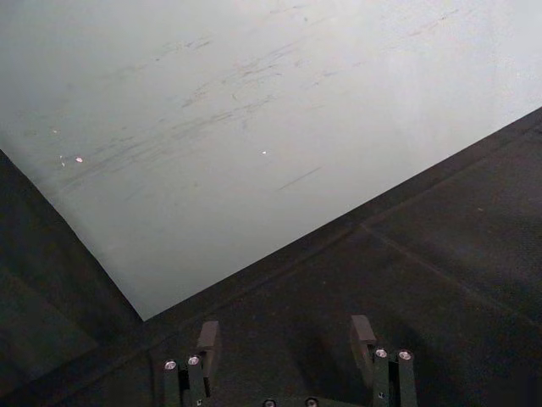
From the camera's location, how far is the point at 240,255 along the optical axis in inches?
30.76

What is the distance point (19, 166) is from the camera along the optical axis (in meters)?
0.582

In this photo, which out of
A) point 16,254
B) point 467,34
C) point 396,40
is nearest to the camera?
point 16,254

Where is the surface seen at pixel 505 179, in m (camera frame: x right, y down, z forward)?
(0.292, -0.024, 0.415)

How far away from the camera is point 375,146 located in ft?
2.662

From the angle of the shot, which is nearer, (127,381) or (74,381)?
(127,381)

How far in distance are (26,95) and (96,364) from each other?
1.482ft

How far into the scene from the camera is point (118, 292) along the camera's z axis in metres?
0.675

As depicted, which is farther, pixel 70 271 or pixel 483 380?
pixel 70 271

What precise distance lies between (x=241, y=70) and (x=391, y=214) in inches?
16.28

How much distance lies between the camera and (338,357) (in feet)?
0.934

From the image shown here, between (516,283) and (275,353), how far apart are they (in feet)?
0.745

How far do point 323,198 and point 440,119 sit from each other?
0.374m

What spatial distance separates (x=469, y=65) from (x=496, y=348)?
800mm

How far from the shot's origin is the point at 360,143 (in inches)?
31.25

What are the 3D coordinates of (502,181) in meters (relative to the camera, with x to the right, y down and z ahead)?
(0.288, -0.021, 0.413)

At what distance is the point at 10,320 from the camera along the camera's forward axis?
1.695ft

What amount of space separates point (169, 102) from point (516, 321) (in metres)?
0.601

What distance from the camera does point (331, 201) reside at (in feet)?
2.681

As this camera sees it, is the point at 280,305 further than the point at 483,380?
Yes

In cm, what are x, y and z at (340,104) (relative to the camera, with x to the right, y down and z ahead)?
(15.3, -20.9, 74.4)

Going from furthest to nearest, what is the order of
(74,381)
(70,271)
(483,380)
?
(70,271)
(74,381)
(483,380)

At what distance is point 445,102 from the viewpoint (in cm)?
84.3
